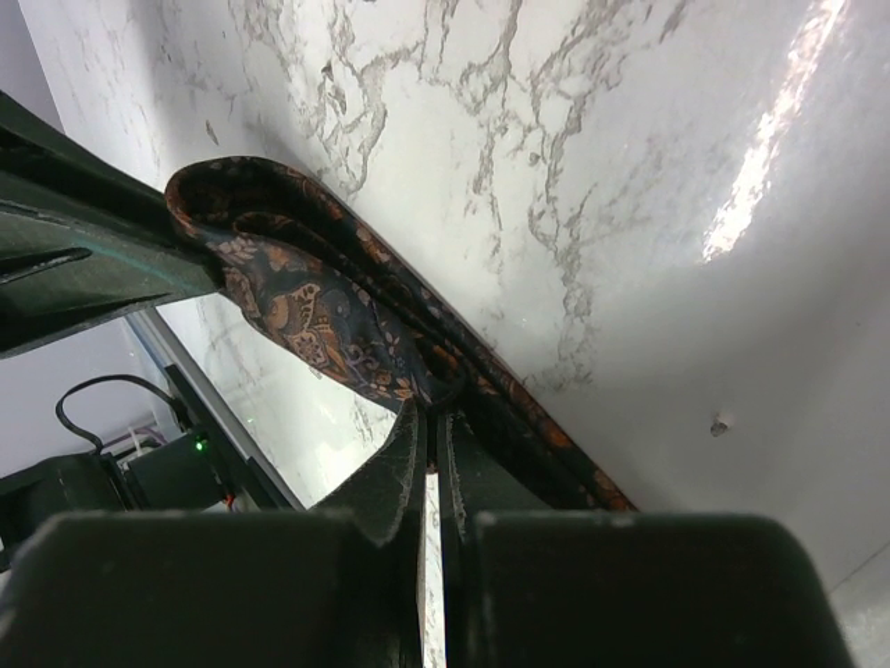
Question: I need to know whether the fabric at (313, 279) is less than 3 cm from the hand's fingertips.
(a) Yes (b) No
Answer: (b) No

